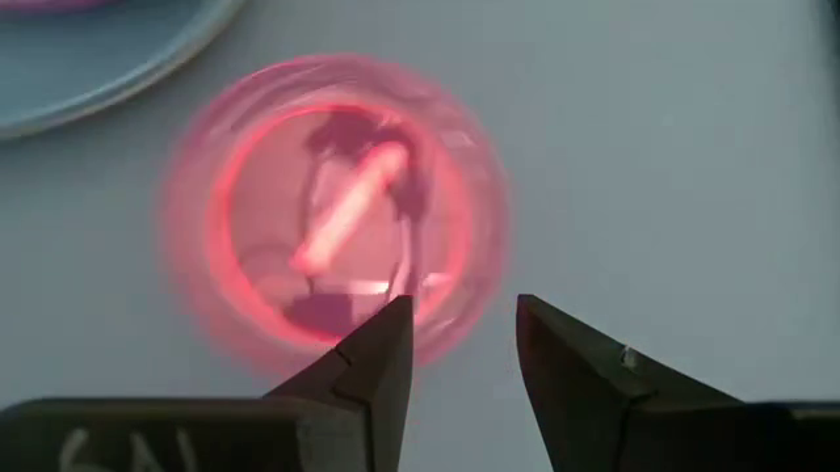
I'm aiming for the wide light-blue plate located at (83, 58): left or right from here? Tell me briefly.
Answer:
Hmm, left.
How much farther forward along the gripper's axis is the wide light-blue plate than the fingertips? Tell me briefly.
Answer:
0.087 meters more.
Seen from my wrist camera, is the wide light-blue plate above or below my line, and how far? Tell me briefly.
Answer:
Shift 0.064 meters up to line up.
